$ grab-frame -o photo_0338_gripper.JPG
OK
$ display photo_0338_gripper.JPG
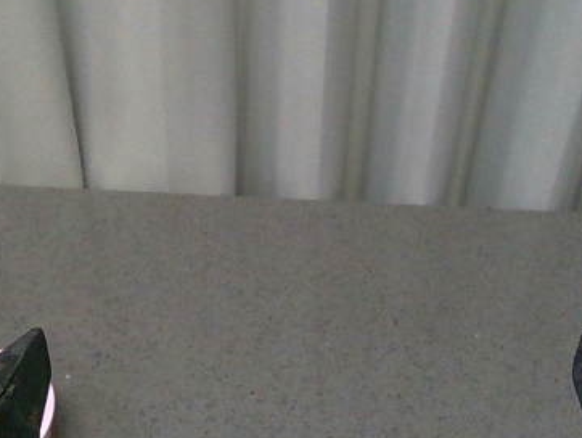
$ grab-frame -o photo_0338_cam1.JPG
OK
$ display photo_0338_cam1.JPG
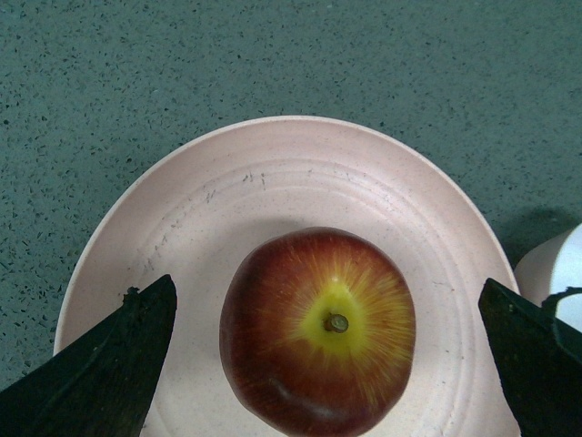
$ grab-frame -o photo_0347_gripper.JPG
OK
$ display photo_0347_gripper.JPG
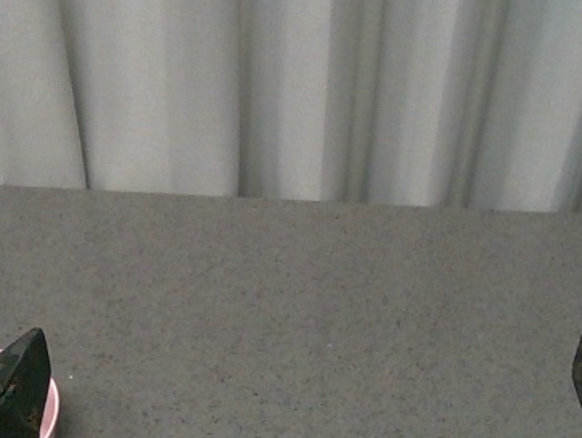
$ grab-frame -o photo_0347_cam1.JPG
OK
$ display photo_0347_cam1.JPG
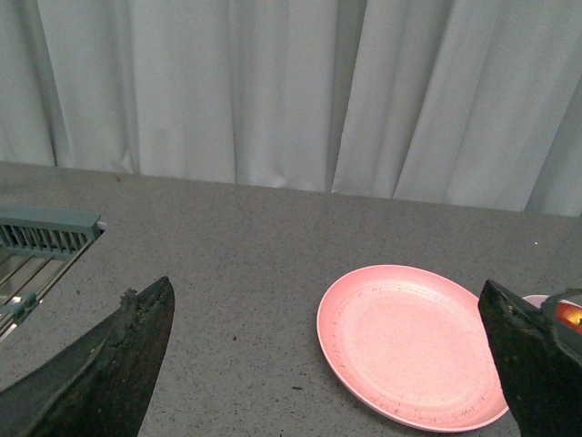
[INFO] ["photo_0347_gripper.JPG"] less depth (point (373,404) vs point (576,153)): Point (373,404)
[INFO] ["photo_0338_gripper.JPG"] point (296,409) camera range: 46.4 cm
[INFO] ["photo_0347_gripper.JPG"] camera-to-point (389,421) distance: 46.2 cm
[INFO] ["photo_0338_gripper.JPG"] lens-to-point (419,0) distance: 64.0 cm
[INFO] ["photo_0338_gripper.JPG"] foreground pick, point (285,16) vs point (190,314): Point (190,314)
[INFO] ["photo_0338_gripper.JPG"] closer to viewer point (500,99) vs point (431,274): Point (431,274)
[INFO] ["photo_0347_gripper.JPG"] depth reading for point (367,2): 64.8 cm
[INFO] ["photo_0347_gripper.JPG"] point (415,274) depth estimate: 61.4 cm
